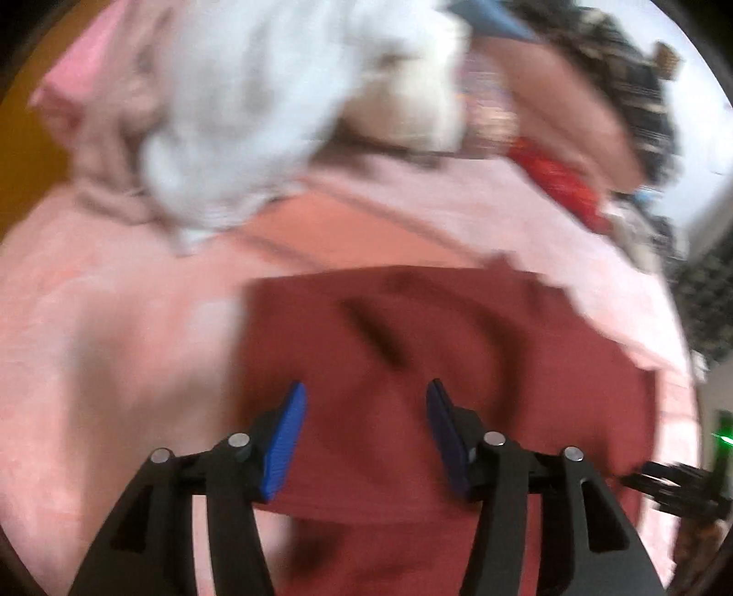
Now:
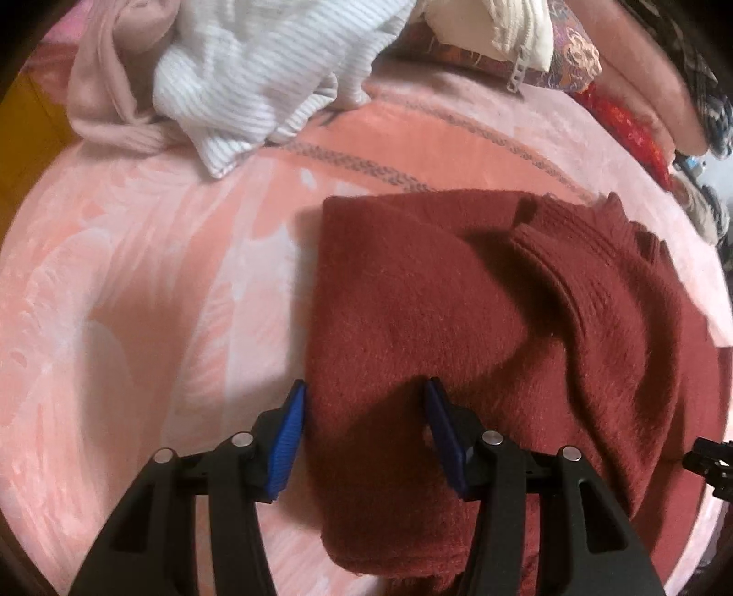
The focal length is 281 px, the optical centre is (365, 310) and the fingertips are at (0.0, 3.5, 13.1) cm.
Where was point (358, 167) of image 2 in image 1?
[285, 252]
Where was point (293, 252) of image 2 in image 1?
[236, 319]
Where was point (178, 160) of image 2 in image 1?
[161, 231]
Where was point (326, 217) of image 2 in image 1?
[260, 292]
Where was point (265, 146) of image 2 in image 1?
[225, 231]
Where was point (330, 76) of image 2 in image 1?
[270, 178]
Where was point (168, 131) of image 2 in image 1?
[152, 204]
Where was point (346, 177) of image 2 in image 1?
[277, 260]
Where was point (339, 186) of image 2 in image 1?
[272, 267]
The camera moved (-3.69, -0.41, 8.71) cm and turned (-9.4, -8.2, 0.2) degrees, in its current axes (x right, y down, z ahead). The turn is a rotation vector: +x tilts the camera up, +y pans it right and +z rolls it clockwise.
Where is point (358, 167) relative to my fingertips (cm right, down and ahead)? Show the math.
Match in image 1: (285, 252)
Lens distortion: too large to triangulate
Estimated depth ≈ 16.8 cm
Right of the camera ≈ -0.5 cm
Down from the camera ≈ -9.4 cm
Offset = (right, down, depth) - fingertips = (-0.5, -9.4, 16.8) - (0.0, 3.5, 13.1) = (-0.5, -12.9, 3.7) cm
Between the fingers? no
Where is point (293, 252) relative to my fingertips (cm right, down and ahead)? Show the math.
Match in image 1: (236, 319)
Lens distortion: too large to triangulate
Estimated depth ≈ 14.5 cm
Right of the camera ≈ -3.9 cm
Down from the camera ≈ -3.1 cm
Offset = (right, down, depth) - fingertips = (-3.9, -3.1, 14.5) - (0.0, 3.5, 13.1) = (-3.9, -6.6, 1.4) cm
Between the fingers? no
